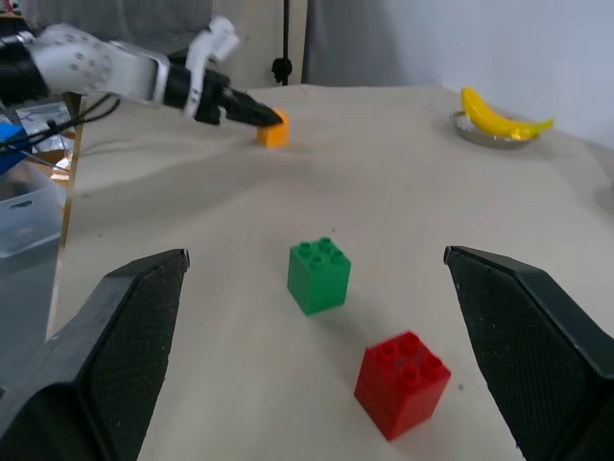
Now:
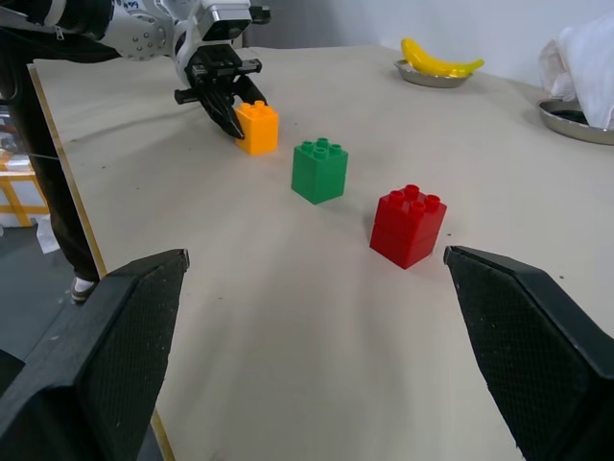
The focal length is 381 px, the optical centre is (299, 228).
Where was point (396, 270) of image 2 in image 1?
[380, 439]
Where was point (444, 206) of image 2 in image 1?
[446, 372]
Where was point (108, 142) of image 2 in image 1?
[116, 201]
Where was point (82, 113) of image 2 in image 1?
[106, 160]
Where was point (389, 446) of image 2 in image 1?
out of view
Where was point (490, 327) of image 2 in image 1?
on the gripper
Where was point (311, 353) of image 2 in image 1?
out of view
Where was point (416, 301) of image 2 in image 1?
out of view
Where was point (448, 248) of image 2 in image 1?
on the gripper
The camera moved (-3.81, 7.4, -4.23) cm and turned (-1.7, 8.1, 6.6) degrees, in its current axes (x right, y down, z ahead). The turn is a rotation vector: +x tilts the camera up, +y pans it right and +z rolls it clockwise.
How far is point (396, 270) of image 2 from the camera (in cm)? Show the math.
In image 1: (380, 439)
Lens distortion: small
Without the rotation = (380, 439) rotated by (1.7, -8.1, -6.6) degrees = (346, 413)
Parallax in y = 413 - 270 = 143 px
Pixels from centre = 413 - 228 = 185 px
Depth = (focal length * move down - pixels from centre * move ahead) / parallax = (381 * 7.4 - 185 * (-4.23)) / 143 = (2819.4 - (-782.55)) / 143 = 3601.95 / 143 = 25.2 cm
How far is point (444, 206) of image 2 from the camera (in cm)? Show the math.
In image 1: (446, 372)
Lens distortion: small
Without the rotation = (446, 372) rotated by (1.7, -8.1, -6.6) degrees = (400, 339)
Parallax in y = 339 - 206 = 133 px
Pixels from centre = 339 - 228 = 111 px
Depth = (focal length * move down - pixels from centre * move ahead) / parallax = (381 * 7.4 - 111 * (-4.23)) / 133 = (2819.4 - (-469.53)) / 133 = 3288.93 / 133 = 24.7 cm
